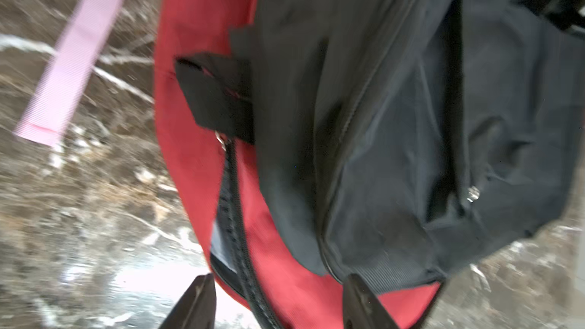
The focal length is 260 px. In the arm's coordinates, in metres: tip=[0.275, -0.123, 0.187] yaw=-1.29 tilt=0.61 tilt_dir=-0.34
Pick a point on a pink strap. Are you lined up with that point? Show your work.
Pink strap: at (50, 110)
Spot straight below the gripper: (228, 219)
Gap right in the picture: about -0.133 m
Gap up in the picture: about 0.077 m
Picture right, in the arm's axes = (cos(yaw), sin(yaw)) = (cos(-1.29), sin(-1.29)) = (0.277, -0.961)
Picture up, in the arm's axes = (-sin(yaw), cos(yaw)) = (0.961, 0.277)
Move = gap right * picture right + gap up * picture up = -0.133 * (0.277, -0.961) + 0.077 * (0.961, 0.277) = (0.037, 0.149) m
New position = tip + move = (0.275, -0.123) + (0.037, 0.149) = (0.312, 0.026) m
Distance to move = sqrt(0.037^2 + 0.149^2) = 0.154 m
Lined up (within 0.02 m)? 0.154 >= 0.02, so no
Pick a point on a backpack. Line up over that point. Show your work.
Backpack: at (441, 139)
Spot straight below the gripper: (228, 219)
Gap right in the picture: about 0.179 m
Gap up in the picture: about 0.054 m
Picture right, in the arm's axes = (cos(yaw), sin(yaw)) = (cos(-1.29), sin(-1.29)) = (0.277, -0.961)
Picture up, in the arm's axes = (-sin(yaw), cos(yaw)) = (0.961, 0.277)
Move = gap right * picture right + gap up * picture up = 0.179 * (0.277, -0.961) + 0.054 * (0.961, 0.277) = (0.101, -0.157) m
New position = tip + move = (0.275, -0.123) + (0.101, -0.157) = (0.376, -0.280) m
Distance to move = sqrt(0.101^2 + (-0.157)^2) = 0.187 m
Lined up already (within 0.02 m)? 0.187 >= 0.02, so no
